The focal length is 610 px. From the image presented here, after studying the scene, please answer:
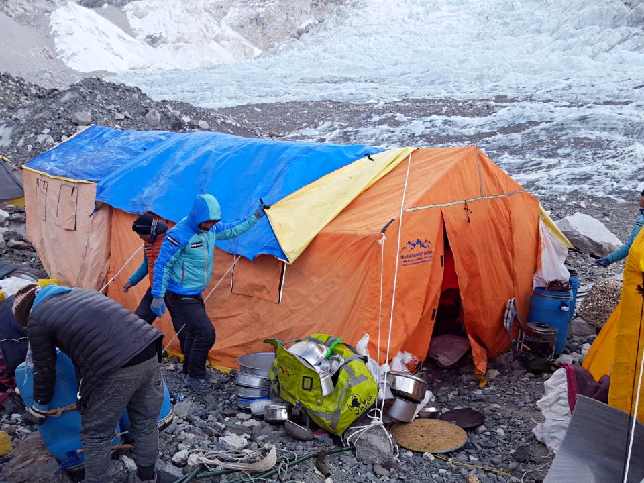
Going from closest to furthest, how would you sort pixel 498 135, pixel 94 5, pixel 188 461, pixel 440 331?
pixel 188 461, pixel 440 331, pixel 498 135, pixel 94 5

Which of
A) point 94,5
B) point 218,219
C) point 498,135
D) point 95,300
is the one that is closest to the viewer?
point 95,300

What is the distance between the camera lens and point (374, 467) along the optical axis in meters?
4.53

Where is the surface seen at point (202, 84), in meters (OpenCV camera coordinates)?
(-9.07, -11.92, 45.93)

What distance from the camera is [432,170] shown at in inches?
249

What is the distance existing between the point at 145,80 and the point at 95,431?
4994cm

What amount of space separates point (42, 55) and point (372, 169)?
186ft

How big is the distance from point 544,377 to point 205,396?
3.45 meters

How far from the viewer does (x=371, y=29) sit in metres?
58.4

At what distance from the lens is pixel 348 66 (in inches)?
1886

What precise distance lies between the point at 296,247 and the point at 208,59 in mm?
64539

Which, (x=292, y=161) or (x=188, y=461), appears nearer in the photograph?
(x=188, y=461)

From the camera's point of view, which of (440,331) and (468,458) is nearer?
(468,458)

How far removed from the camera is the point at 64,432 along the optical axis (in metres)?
3.95

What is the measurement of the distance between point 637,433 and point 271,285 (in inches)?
136

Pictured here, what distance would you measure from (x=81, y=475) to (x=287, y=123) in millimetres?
25804

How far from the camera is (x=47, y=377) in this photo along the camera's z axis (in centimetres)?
363

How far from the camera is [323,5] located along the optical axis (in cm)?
7432

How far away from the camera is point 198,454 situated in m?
4.49

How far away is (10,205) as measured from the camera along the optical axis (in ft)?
41.3

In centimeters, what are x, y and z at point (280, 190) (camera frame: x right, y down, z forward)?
(-46, -56, 660)

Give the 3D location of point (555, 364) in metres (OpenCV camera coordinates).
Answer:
(2.50, 1.32, 6.53)
